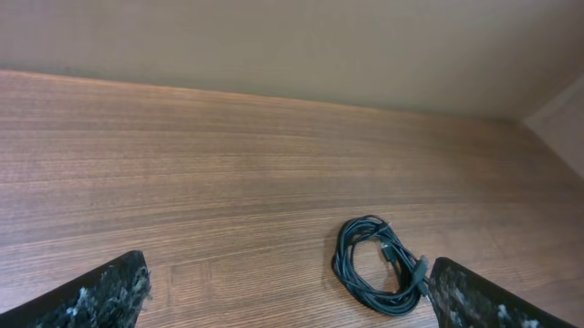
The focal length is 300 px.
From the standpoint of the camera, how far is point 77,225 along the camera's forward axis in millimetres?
282

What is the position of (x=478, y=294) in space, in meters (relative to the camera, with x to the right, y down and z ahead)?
(0.046, 0.032, 0.072)

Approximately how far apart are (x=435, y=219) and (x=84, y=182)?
0.47 meters

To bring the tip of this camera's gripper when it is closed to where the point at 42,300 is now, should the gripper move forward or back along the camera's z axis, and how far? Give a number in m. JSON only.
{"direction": "back", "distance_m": 0.033}

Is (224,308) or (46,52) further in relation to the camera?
(46,52)

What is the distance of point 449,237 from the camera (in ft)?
1.44

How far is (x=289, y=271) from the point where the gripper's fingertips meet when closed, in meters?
0.24

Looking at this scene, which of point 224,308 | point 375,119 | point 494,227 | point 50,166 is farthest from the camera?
point 375,119

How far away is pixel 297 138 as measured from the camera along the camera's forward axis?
470 millimetres

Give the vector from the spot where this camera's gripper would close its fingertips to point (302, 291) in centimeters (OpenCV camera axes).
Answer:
(1.2, 10.1, 21.9)

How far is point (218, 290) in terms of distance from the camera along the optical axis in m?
0.29

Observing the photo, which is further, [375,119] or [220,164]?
[375,119]

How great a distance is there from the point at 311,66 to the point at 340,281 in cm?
35.4

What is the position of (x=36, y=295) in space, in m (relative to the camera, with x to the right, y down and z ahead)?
(-0.208, 0.107, 0.238)

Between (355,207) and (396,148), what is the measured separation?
19.1 cm

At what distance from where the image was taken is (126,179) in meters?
0.33

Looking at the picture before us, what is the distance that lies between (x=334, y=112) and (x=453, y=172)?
253 millimetres

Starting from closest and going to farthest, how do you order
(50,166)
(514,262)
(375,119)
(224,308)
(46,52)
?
(224,308), (50,166), (46,52), (514,262), (375,119)

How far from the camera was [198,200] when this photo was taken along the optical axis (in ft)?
1.12

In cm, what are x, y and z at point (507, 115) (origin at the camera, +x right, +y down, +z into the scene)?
(59.6, -13.8, 81.0)

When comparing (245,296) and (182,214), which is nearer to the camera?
(245,296)

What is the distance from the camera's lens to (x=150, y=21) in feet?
1.27

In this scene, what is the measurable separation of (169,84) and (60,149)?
0.19m

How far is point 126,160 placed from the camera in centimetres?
34.5

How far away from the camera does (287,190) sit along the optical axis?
0.40 metres

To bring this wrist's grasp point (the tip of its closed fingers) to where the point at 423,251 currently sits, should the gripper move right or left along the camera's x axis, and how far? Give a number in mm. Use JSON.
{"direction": "right", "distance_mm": 182}

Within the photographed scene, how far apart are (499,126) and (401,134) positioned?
39.0 cm
